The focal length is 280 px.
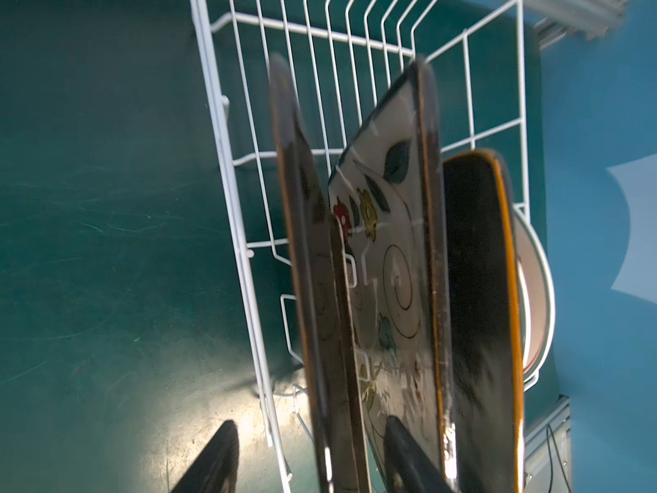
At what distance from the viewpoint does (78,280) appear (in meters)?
0.197

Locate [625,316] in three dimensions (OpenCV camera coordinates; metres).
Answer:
(0.556, 0.125, 0.549)

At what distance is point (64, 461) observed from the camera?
0.626 ft

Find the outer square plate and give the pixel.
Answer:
(305, 263)

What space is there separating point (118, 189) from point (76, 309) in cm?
9.3

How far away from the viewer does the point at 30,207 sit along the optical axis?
0.184 m

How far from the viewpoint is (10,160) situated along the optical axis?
0.179 metres

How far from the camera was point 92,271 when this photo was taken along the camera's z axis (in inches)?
7.93

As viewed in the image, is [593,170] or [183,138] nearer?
[183,138]

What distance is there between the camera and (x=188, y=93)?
9.35 inches

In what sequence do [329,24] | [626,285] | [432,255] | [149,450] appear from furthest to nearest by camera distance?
[626,285] > [329,24] > [149,450] > [432,255]

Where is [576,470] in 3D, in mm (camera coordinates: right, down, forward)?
(575, 487, 649)

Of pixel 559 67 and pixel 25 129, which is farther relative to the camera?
pixel 559 67

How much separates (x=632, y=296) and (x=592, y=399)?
230mm

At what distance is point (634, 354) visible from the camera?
1.795 ft

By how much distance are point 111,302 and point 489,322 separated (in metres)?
0.259

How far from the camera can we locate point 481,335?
129 mm

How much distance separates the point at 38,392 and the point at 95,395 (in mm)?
36
